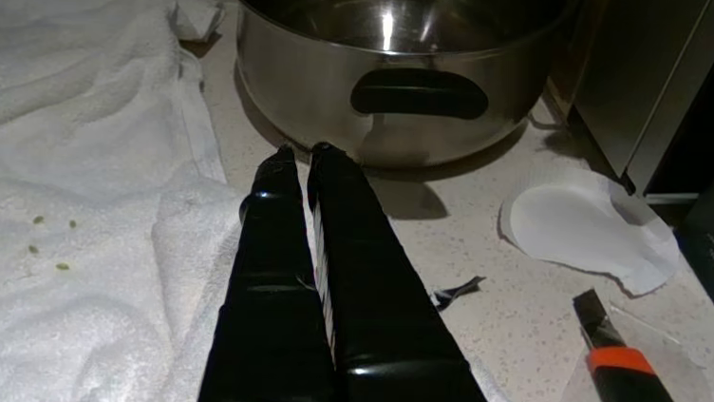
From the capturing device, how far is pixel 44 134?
1.511ft

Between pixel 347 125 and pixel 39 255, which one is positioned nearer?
pixel 39 255

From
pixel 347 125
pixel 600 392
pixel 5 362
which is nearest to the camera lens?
pixel 5 362

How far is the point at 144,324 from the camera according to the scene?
35.0 centimetres

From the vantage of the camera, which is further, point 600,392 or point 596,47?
point 596,47

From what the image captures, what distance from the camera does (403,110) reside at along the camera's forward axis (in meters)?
0.351

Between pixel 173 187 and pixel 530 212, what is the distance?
253 millimetres

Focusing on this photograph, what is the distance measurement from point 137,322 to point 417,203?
8.36 inches

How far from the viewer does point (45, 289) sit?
1.181 ft

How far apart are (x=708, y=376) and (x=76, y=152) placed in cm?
44.4

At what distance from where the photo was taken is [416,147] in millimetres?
438

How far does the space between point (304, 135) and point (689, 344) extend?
0.909ft

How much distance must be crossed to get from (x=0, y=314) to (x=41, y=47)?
286mm

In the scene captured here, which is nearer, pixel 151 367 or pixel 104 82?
pixel 151 367

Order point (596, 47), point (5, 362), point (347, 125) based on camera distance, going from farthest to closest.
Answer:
point (596, 47) > point (347, 125) > point (5, 362)

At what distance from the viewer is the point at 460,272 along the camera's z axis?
41.7 centimetres

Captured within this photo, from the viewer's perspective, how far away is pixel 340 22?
1.849ft

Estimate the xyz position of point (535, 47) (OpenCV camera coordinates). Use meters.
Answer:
(0.112, -0.098, 0.413)

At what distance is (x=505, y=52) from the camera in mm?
397

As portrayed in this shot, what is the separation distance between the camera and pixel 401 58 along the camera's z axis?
0.385m

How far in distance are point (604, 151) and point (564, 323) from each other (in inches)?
5.70

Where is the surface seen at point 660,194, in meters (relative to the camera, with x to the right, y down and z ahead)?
(0.196, -0.004, 0.437)

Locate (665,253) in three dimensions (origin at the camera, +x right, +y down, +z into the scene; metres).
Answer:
(0.203, 0.035, 0.448)
